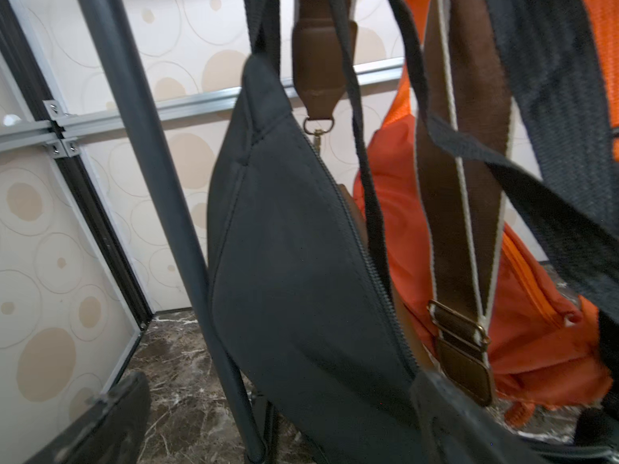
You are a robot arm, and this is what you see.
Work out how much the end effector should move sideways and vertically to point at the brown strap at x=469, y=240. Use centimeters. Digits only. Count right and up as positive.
[+11.1, +1.3]
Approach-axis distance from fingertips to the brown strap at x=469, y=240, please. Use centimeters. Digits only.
7.9
